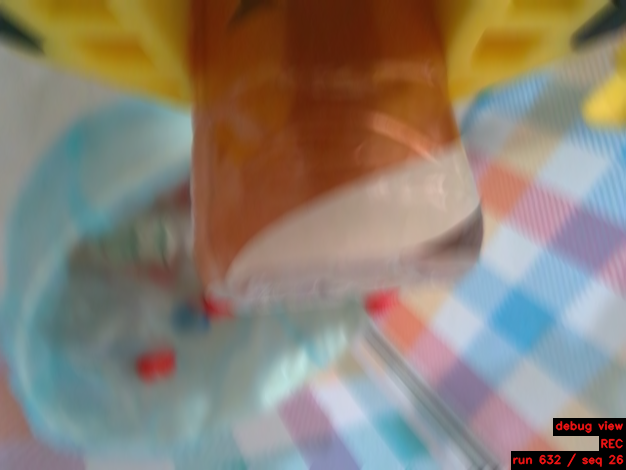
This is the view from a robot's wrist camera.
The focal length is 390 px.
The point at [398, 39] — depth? Approximately 2.4 inches
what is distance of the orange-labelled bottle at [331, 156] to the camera Approximately 2.3 inches
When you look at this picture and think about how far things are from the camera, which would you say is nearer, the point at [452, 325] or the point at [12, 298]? The point at [12, 298]
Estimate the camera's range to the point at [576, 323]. Approximately 24.6 inches
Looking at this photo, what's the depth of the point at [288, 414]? Approximately 22.9 inches
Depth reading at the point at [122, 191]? Approximately 6.4 inches
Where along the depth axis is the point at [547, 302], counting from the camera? Approximately 26.0 inches
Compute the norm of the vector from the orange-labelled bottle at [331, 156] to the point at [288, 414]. Approximately 23.6 inches
